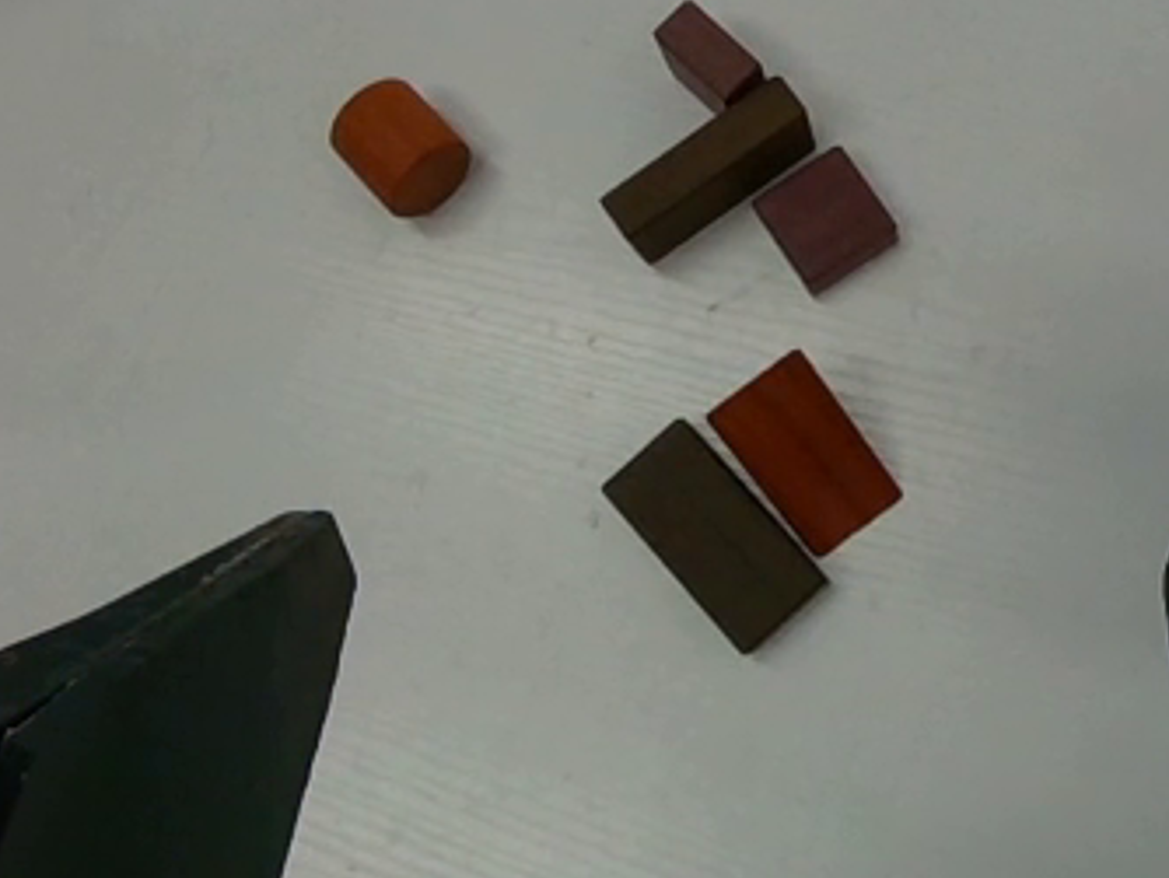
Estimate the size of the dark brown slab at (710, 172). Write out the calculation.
Real size ≈ 5.7 cm
Edge pixels: (625, 233), (799, 109)
Size in the image = √((799 − 625)² + (233 − 109)²) = 214 px
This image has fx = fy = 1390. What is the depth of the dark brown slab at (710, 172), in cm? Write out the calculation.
Depth = focal length × real size ÷ size in the image = 1390 × 5.7 ÷ 214 = 37.0 cm
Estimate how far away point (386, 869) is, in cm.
37.2
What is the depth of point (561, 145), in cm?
40.5
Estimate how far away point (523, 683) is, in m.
0.38
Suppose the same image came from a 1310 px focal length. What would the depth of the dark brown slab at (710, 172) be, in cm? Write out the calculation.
Depth = focal length × real size ÷ size in the image = 1310 × 5.7 ÷ 214 = 34.9 cm
